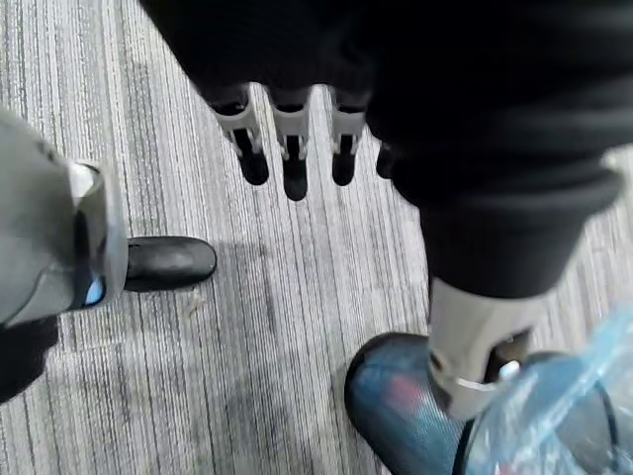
What's the range from the camera to the point at (x=272, y=242)?
[1] 0.902 m
[2] 0.429 m

2

What's the range from the camera to the point at (x=472, y=278)?
[1] 0.015 m
[2] 0.023 m
[3] 0.036 m
[4] 0.057 m

4

What's the range from the camera to the point at (x=17, y=381)?
[1] 0.038 m
[2] 0.018 m
[3] 0.166 m
[4] 0.080 m

4

What's the range from the camera to the point at (x=115, y=215)?
[1] 0.056 m
[2] 0.123 m

2

What's the range from the camera to the point at (x=23, y=232)?
[1] 0.055 m
[2] 0.127 m
[3] 0.084 m
[4] 0.193 m

3

What's the range from the camera to the point at (x=177, y=281)?
[1] 0.360 m
[2] 1.039 m
[3] 0.611 m

1

The point at (x=196, y=111) — depth?
[1] 0.045 m
[2] 0.094 m
[3] 0.196 m
[4] 0.410 m

4

